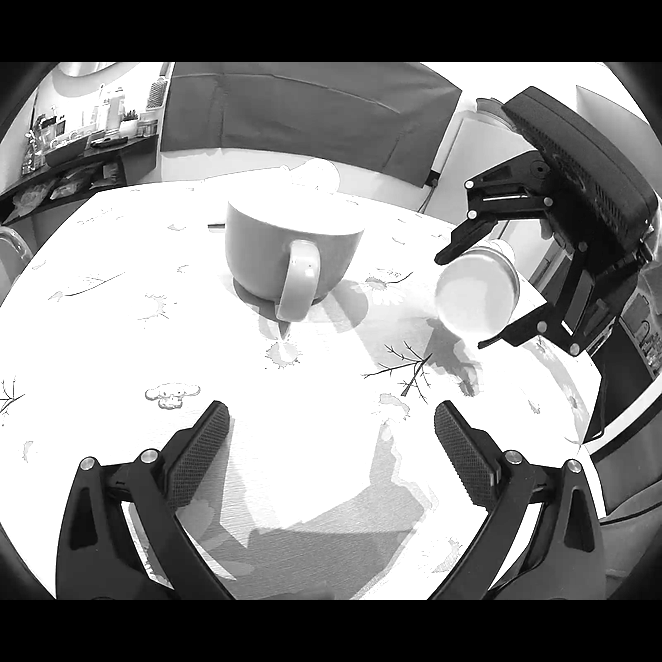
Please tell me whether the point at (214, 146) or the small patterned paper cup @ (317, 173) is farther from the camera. The point at (214, 146)
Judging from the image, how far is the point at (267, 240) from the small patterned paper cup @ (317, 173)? Approximately 0.27 m
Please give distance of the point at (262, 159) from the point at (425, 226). Approximately 0.68 m
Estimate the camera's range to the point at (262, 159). Approximately 0.77 m
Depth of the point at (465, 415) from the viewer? Approximately 0.16 m
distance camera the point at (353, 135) Approximately 0.79 m
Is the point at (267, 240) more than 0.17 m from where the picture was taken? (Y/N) N
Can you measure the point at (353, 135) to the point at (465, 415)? Approximately 1.04 m
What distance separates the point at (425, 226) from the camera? Approximately 0.50 m
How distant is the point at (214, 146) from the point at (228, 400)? Approximately 0.95 m
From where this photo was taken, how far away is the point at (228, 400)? Approximately 0.12 m
